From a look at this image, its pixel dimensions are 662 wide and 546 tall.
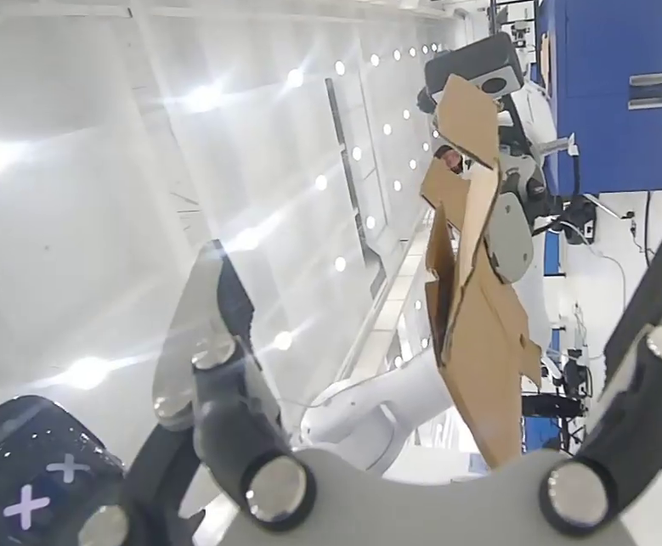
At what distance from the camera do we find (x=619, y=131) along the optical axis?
38.31 inches

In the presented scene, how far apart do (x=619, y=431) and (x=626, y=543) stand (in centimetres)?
1.6

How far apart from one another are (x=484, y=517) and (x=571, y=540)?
1.2 centimetres

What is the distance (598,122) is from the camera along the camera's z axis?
0.993 m

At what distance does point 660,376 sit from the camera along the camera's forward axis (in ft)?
0.201

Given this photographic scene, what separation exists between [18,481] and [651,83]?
4.675ft

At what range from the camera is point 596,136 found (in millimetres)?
1013

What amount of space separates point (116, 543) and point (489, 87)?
288 millimetres

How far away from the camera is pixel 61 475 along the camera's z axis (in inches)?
20.03

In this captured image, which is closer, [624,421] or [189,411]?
[624,421]

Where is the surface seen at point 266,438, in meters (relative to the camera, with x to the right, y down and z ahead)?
(-0.010, 0.028, 0.077)

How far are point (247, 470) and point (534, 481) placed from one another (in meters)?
0.045

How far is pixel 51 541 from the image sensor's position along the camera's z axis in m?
0.468

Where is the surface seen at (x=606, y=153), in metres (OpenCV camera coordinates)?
(0.810, -0.343, 1.021)

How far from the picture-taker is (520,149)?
0.992ft

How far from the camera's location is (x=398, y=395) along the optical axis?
64.0 centimetres

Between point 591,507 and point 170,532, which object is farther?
point 170,532

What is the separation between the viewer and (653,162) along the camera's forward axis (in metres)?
0.964

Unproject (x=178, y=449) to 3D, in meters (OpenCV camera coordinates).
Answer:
(-0.028, 0.033, 0.089)

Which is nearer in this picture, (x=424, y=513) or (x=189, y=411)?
(x=424, y=513)

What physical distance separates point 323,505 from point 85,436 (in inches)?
23.30
